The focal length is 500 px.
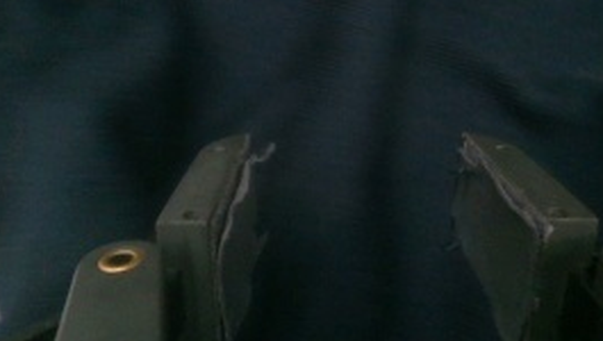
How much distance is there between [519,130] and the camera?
0.526 ft

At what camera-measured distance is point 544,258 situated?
0.072 metres

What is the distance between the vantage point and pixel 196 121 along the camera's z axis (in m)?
0.156

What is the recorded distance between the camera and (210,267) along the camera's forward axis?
73 millimetres

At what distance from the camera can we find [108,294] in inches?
2.48

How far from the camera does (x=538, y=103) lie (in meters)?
0.161
